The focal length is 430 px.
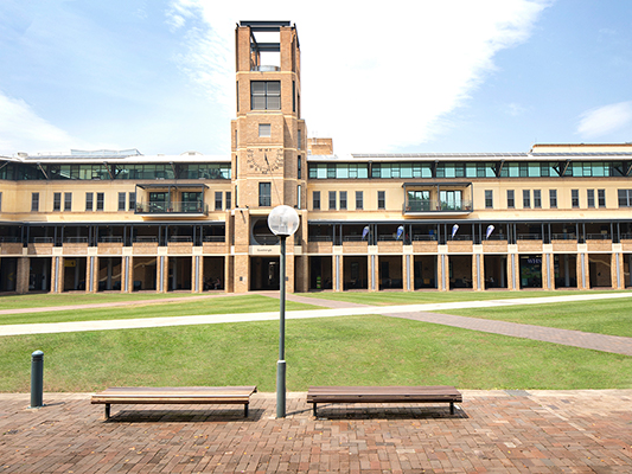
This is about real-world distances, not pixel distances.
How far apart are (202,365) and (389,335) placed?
259 inches

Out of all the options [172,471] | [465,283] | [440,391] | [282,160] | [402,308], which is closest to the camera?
[172,471]

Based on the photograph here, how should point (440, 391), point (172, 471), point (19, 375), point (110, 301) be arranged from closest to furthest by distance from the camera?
point (172, 471), point (440, 391), point (19, 375), point (110, 301)

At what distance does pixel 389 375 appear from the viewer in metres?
11.5

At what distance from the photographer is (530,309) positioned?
22.1m

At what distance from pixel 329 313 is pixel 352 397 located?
13.1 metres

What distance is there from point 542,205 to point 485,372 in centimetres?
4245

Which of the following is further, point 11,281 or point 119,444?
point 11,281

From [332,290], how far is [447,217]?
50.7 feet

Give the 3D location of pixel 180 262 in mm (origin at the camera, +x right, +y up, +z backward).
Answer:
(-15422, -2888, -47978)

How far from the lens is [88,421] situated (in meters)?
7.80

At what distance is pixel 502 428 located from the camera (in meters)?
7.56

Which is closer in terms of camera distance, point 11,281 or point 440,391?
point 440,391

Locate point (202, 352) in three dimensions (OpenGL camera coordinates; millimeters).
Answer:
(-3568, -3601, -13217)

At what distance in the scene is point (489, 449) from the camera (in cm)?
664

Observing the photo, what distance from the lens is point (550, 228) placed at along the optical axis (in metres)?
48.8

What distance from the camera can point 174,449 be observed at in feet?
21.4

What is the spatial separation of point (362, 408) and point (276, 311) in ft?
43.0

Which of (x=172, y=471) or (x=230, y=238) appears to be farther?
(x=230, y=238)

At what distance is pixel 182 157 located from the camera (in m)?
47.7

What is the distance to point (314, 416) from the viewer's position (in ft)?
26.5

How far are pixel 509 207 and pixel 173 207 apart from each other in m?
36.3

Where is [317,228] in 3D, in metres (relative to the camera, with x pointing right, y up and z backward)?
(0.02, 0.99, -48.03)
